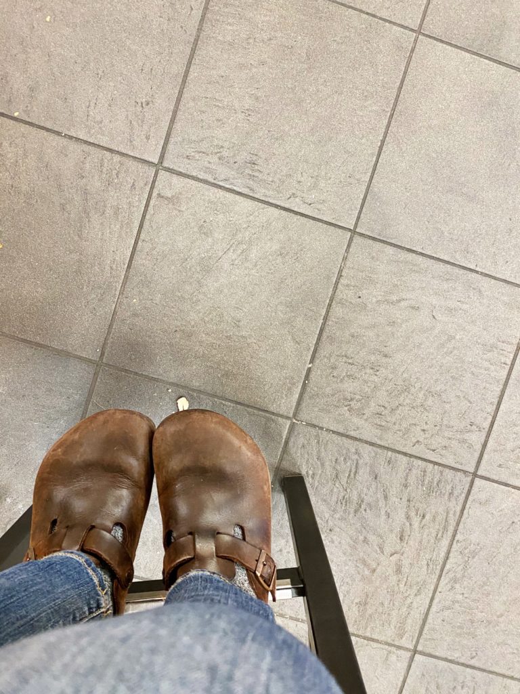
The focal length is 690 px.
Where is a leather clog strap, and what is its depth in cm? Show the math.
Position in the image: (225, 552)
Edge pixels: (166, 551), (275, 565)
Size in pixels = √((275 − 166)² + (565 − 551)²) = 110 px
True size ≈ 11.1 cm
Depth = focal length × true size / size in pixels = 690 × 11.1 / 110 = 69.6 cm
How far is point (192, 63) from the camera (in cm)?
80.8
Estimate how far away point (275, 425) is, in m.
0.84
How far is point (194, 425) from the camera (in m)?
0.77
